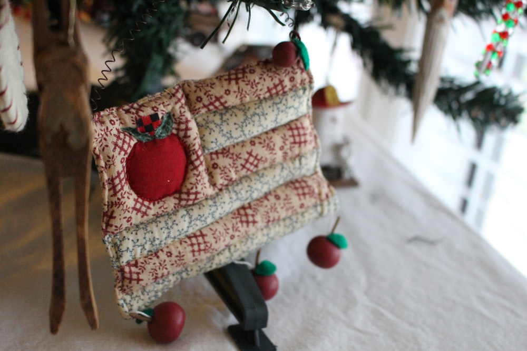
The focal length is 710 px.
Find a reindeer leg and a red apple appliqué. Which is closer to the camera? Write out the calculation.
Reindeer leg: pixel (84, 236), depth ≈ 28.7 cm
Red apple appliqué: pixel (156, 159), depth ≈ 32.6 cm
Depths: 28.7 < 32.6
Closer: reindeer leg
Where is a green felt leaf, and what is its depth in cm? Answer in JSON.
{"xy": [302, 52], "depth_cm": 36.5}
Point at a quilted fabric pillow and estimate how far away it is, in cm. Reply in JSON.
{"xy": [206, 176], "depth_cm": 35.1}
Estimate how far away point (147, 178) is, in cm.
32.6
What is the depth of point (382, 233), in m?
0.462
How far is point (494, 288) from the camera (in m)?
0.415
